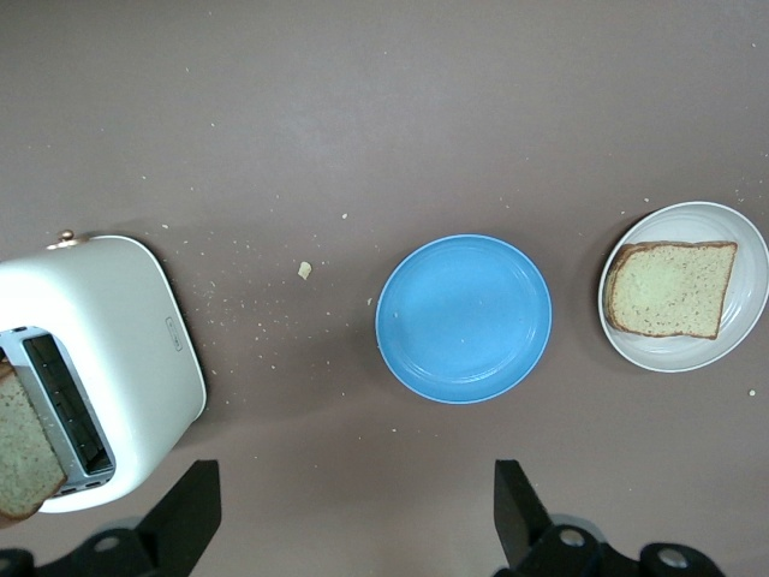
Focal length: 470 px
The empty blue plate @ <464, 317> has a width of 20.1cm.
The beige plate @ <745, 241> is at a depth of 51.6cm.
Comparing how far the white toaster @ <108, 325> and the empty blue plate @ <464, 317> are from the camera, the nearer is the white toaster.
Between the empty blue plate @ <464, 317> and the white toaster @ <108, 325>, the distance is 35.7cm.
